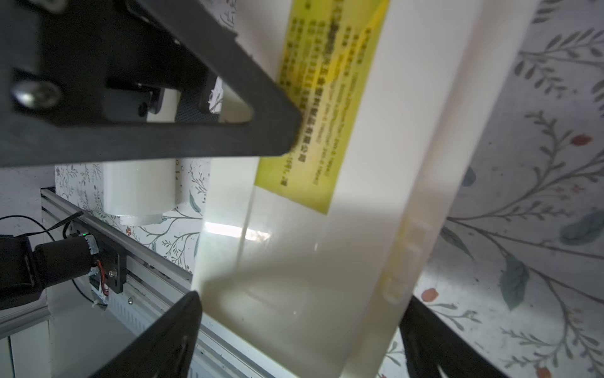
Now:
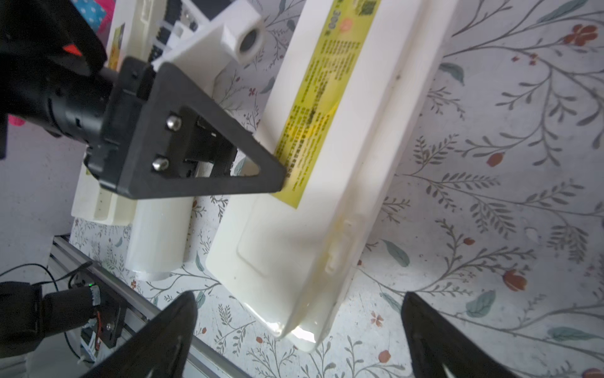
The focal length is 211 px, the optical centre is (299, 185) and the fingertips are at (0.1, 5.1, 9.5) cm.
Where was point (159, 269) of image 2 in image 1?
[147, 212]
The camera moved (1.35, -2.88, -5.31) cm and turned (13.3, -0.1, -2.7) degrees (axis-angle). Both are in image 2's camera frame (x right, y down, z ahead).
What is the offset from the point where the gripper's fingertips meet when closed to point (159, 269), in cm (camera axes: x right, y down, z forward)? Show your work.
Match in image 1: (147, 212)
Lens distortion: small
With the camera's turn undone = (147, 212) rotated by (-13.3, 0.1, 2.7) degrees = (137, 256)
Parallax in x = 137 − 159 = -22 px
Pixels from centre = 137 − 299 = -162 px
Depth = (focal length × move right − pixels from centre × move ahead) ÷ parallax = (211 × 1.35 − (-162) × (-5.31)) ÷ (-22) = (284.85 − 860.22) ÷ (-22) = -575.37 ÷ (-22) = 26.2 cm
Right of the camera ≈ -17.4 cm
Down from the camera ≈ 9.7 cm
From the fingertips = (right, down, depth) − fingertips = (-17.4, 9.7, 26.2) − (0.1, 5.1, 9.5) = (-17.5, 4.6, 16.7) cm
Between the fingers? no
